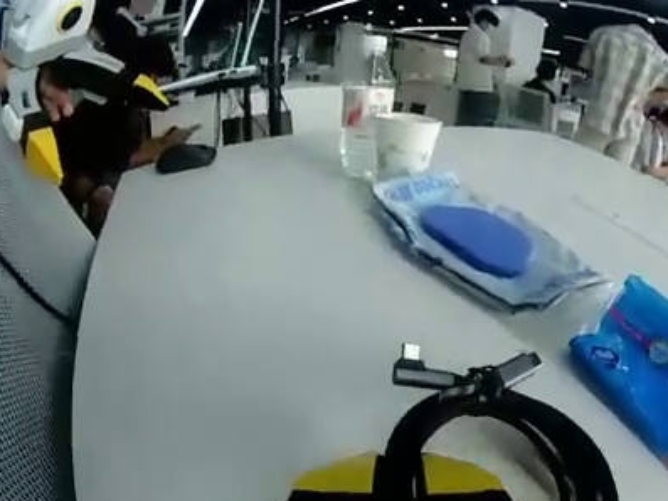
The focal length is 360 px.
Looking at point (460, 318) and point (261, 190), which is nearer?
point (460, 318)

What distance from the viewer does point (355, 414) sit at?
149 mm

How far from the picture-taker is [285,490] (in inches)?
4.60

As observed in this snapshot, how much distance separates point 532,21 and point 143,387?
5777 mm

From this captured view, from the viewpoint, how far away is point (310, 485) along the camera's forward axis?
84 millimetres

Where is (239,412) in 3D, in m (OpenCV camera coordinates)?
(-0.047, 0.074, 0.151)

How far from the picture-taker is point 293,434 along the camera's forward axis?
14.1 cm

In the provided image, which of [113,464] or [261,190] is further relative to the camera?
[261,190]

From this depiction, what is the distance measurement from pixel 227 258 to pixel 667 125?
2.658 metres

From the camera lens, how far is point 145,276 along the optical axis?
10.18 inches

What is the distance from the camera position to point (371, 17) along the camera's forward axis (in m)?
5.145

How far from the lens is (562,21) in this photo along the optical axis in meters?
3.729

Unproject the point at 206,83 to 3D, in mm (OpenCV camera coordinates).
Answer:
(-284, -362, 672)

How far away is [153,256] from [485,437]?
285mm

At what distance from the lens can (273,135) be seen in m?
0.957

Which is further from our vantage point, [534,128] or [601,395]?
[534,128]

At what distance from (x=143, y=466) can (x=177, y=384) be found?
5.0 cm

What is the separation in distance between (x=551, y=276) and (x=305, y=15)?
6.553 m

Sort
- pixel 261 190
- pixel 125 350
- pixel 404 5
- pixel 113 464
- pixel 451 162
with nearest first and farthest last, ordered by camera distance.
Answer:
pixel 113 464 < pixel 125 350 < pixel 261 190 < pixel 451 162 < pixel 404 5

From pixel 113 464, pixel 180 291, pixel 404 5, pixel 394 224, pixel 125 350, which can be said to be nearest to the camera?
pixel 113 464

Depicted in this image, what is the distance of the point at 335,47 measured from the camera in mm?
5267

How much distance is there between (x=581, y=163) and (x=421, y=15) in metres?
5.730

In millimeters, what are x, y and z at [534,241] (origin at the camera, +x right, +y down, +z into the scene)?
(166, -12, 266)
